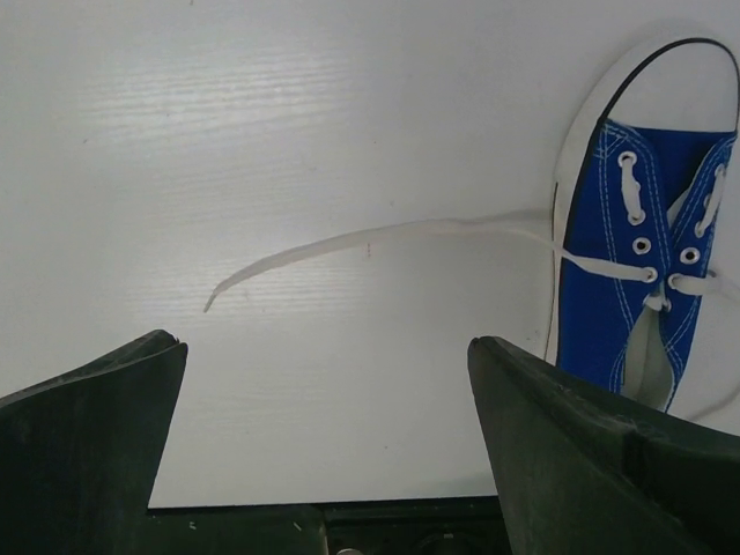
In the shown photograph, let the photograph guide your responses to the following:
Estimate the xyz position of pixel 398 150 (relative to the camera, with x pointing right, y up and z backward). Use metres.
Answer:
(0.018, 0.083, -0.331)

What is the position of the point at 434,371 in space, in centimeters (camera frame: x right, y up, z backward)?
(4.7, -7.0, -37.7)

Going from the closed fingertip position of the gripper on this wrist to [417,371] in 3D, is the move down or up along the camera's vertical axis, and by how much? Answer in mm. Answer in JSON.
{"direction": "down", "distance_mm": 53}

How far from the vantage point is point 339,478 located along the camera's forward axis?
15.92 inches

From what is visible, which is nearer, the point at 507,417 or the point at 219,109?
the point at 507,417

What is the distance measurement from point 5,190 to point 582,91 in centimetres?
39.6

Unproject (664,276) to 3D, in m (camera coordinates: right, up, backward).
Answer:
(0.170, 0.000, -0.302)

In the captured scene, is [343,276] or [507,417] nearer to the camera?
[507,417]

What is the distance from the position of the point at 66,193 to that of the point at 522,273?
12.77 inches

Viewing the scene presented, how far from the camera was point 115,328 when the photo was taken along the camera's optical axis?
363 mm

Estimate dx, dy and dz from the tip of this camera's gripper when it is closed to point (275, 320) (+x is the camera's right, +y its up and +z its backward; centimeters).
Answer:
(-5.6, -1.4, -21.5)

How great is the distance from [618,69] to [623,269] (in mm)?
118

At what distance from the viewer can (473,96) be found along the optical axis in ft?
1.056

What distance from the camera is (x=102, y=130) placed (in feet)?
1.056

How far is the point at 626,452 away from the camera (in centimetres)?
7.4

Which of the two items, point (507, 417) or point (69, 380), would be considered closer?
point (69, 380)

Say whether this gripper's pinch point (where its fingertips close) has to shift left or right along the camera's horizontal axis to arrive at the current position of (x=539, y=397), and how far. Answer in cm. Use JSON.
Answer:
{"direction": "right", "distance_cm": 4.8}

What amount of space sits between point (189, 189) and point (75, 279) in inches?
4.45

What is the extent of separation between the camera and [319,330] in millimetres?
366

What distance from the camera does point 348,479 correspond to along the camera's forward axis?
40.4 cm

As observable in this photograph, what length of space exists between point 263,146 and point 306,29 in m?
0.077

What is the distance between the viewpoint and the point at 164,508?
1.351 ft

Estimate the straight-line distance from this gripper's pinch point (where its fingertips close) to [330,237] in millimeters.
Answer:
203

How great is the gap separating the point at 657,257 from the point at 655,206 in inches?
1.15

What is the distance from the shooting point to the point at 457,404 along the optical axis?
38.6cm

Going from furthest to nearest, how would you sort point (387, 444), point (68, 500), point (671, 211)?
point (387, 444) → point (671, 211) → point (68, 500)

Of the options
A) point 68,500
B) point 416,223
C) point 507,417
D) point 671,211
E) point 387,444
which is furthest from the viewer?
point 387,444
